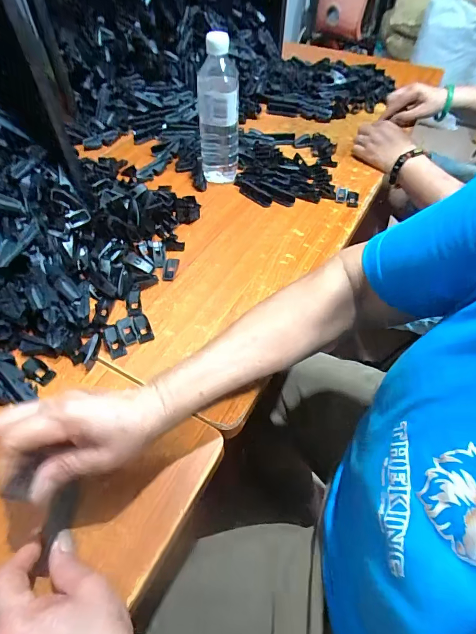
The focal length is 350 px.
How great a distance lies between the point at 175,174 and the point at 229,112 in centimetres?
16.0

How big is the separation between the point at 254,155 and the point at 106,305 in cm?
43.1

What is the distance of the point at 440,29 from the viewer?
2093 millimetres

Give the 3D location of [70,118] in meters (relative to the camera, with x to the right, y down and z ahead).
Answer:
(-0.352, -0.416, 0.741)

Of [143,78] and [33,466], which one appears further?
[143,78]

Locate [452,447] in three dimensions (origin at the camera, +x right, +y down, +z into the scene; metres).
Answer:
(0.127, 0.078, 0.210)

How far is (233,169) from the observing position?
644 mm

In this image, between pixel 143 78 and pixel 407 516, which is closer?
pixel 407 516

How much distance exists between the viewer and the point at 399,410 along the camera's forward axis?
10.09 inches

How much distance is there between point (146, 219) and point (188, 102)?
42.4 centimetres

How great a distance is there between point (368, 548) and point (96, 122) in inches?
32.05

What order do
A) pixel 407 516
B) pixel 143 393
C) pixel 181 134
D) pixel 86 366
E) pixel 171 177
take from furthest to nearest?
1. pixel 181 134
2. pixel 171 177
3. pixel 86 366
4. pixel 143 393
5. pixel 407 516

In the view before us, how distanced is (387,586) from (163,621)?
27.5 cm

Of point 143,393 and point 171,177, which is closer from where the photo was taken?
point 143,393

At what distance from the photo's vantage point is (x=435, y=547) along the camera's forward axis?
19.7cm

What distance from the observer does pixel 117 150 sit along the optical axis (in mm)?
703

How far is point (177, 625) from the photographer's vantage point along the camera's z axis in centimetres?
36.7

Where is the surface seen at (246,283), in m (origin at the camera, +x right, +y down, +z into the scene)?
(0.011, -0.046, 0.490)

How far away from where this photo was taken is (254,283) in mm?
490

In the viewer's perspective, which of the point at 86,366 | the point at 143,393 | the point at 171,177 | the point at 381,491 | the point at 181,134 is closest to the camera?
the point at 381,491

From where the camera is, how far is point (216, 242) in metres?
0.549

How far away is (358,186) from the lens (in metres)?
0.653

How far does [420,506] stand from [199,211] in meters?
0.506
